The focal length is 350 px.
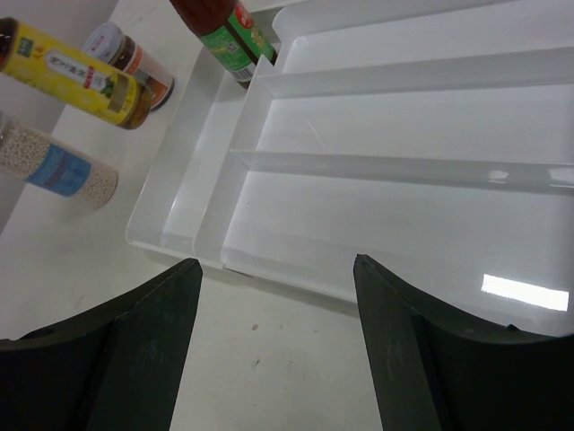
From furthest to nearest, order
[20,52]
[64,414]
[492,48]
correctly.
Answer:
1. [492,48]
2. [20,52]
3. [64,414]

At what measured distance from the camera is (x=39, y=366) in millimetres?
53

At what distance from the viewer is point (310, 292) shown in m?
0.274

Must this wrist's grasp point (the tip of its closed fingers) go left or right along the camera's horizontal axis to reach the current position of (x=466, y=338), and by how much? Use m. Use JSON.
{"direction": "right", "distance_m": 0.037}

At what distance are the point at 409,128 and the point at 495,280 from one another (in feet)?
0.427

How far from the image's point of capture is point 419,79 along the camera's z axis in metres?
0.278

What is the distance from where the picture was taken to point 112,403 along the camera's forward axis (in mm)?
74

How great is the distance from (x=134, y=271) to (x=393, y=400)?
345 mm

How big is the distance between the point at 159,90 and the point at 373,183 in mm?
323

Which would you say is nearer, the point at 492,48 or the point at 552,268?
the point at 552,268

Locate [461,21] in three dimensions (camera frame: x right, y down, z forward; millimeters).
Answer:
(144, -164, 289)

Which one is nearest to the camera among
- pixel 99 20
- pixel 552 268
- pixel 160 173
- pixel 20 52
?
pixel 552 268

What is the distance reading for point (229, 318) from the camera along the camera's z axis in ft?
0.991

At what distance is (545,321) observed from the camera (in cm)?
19.7

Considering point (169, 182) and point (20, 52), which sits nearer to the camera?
point (20, 52)

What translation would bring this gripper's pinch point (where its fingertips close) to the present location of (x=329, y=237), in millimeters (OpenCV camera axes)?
(37, -4, 130)

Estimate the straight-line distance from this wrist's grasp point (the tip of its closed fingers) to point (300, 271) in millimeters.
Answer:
135

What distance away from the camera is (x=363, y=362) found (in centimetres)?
23.8

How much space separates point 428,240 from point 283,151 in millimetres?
156

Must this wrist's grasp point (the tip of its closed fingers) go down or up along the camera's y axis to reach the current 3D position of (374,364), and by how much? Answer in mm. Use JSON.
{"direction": "down", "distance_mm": 30}

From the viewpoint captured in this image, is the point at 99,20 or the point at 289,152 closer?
the point at 289,152

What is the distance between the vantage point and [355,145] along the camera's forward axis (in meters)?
0.297

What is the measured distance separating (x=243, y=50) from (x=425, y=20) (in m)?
0.167

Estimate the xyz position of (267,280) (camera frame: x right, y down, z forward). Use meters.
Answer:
(-0.017, 0.051, 0.291)

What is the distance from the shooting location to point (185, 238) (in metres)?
0.358

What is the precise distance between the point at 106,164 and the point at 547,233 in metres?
0.470

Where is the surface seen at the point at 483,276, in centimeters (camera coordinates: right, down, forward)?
(12.3, 3.6, 22.0)
